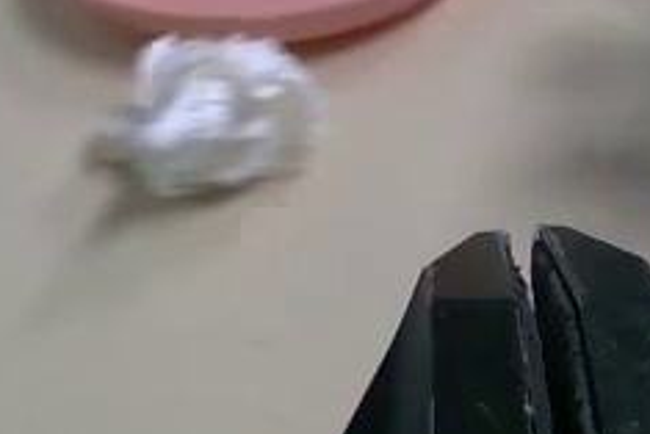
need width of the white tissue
6.6 centimeters
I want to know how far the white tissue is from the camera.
32.7 centimeters
